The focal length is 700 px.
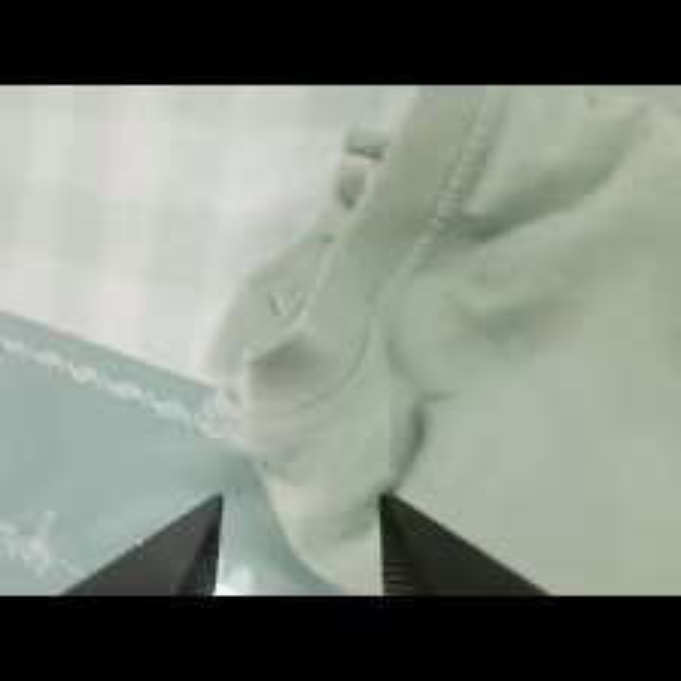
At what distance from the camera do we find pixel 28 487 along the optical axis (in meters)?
0.464

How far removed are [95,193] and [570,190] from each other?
0.274m

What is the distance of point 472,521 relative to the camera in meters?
0.267

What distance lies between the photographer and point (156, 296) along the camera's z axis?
0.377m

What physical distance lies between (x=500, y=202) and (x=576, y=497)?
0.108 meters

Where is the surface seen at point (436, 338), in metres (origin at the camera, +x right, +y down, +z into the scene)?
(0.055, -0.016, 0.275)

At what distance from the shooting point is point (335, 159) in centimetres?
29.8

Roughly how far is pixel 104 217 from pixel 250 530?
0.655 ft

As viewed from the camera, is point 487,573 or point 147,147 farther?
point 147,147

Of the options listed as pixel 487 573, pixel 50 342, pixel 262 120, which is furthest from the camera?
pixel 50 342

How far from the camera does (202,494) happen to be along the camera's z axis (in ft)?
1.181

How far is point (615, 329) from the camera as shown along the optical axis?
229 mm

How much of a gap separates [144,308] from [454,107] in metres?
0.201

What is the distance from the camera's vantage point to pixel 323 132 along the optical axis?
0.302 meters

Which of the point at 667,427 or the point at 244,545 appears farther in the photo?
the point at 244,545

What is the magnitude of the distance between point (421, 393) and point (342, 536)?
2.71 inches

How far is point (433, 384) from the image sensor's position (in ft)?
0.913

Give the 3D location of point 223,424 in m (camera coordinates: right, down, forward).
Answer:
(-0.036, 0.023, 0.348)

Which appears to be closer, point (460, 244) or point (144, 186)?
point (460, 244)

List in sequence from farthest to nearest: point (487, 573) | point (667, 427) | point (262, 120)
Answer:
point (262, 120) > point (667, 427) > point (487, 573)

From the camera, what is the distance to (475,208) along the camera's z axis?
258 mm

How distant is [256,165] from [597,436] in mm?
193

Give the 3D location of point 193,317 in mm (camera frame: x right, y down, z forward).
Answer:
(-53, -31, 359)
